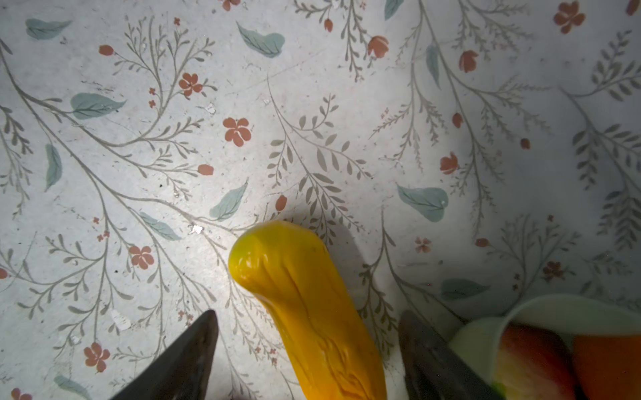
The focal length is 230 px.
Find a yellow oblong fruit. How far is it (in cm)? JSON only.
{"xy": [281, 265], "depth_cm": 10.0}
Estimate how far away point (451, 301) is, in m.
0.147
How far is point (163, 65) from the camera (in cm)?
13.0
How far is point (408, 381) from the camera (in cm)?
8.8
